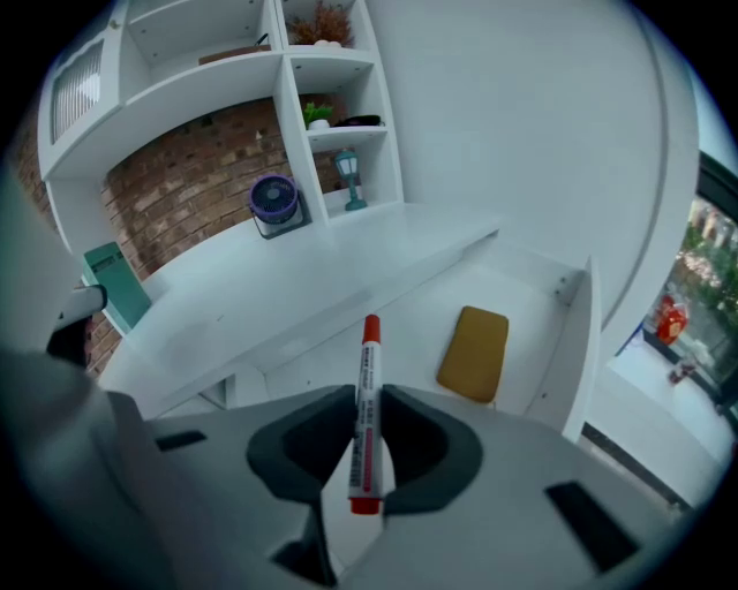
Distance of the spot at (287,249) from the lens? [millimeters] No need to be exact. Answer: Approx. 360 mm.
Locate a purple fan and estimate the distance from the camera (millimeters). Answer: (273,205), 456 mm
how far away is the spot at (324,279) from the camera in this shot
[millimeters] No need to be exact. Answer: Approx. 214 mm.
